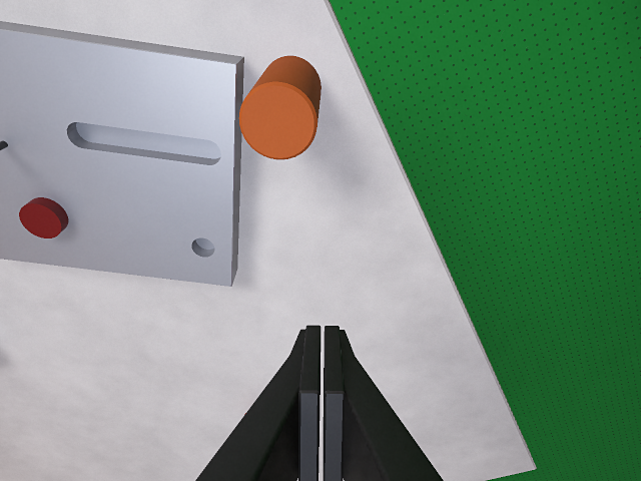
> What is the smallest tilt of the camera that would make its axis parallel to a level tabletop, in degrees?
57
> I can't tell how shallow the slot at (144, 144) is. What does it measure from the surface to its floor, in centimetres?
1.1
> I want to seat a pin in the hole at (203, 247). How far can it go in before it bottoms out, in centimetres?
1.0
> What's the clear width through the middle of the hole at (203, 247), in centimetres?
1.6
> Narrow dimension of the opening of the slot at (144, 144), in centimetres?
1.6
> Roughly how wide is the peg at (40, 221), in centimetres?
2.6
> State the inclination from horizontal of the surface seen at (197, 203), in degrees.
0
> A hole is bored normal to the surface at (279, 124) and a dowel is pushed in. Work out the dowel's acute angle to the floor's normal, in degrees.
0
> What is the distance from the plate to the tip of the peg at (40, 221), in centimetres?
0.9
